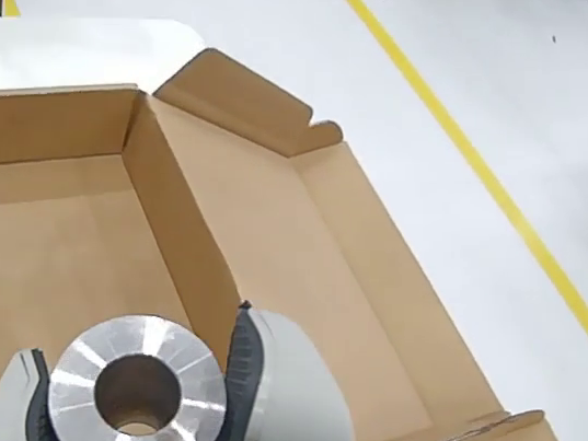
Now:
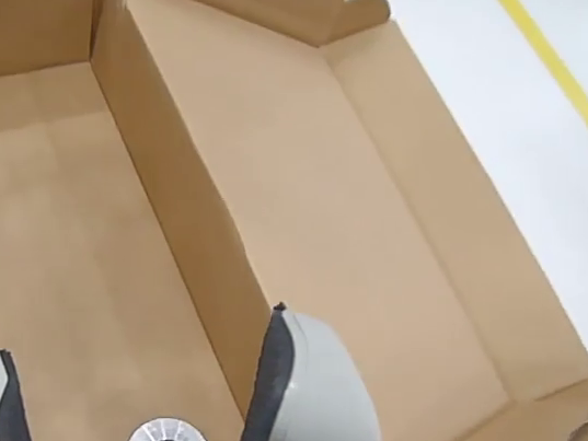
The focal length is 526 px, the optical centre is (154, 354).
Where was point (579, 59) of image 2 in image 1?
[514, 179]
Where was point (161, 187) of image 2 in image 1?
[173, 246]
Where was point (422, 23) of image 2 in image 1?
[378, 142]
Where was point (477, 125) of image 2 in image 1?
[426, 229]
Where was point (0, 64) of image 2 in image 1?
[57, 150]
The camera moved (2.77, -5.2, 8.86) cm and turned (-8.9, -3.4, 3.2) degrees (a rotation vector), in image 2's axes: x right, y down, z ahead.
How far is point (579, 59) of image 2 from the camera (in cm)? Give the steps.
In image 1: (514, 179)
Lens distortion: too large to triangulate
Estimated depth: about 148.2 cm
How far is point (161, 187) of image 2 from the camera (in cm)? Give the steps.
In image 1: (173, 246)
Lens distortion: small
Without the rotation = (173, 246) rotated by (8.9, 3.4, -3.2) degrees = (197, 155)
Disparity in x = 197 - 161 = 36 px
Pixels from centre = 197 - 154 = 43 px
Depth = (focal length * move right - pixels from centre * move ahead) / disparity = (526 * 2.77 - 43 * 8.86) / 36 = (1457.02 - 380.98) / 36 = 1076.04 / 36 = 29.9 cm
